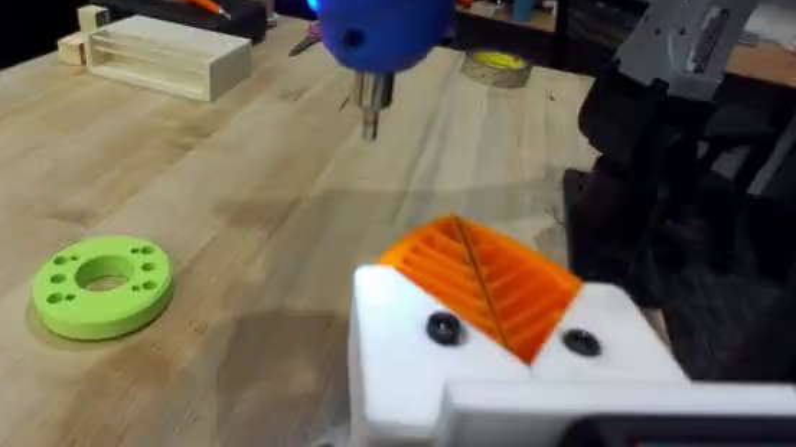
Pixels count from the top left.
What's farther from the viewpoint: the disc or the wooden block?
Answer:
the wooden block
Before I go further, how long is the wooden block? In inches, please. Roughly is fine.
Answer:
8 in
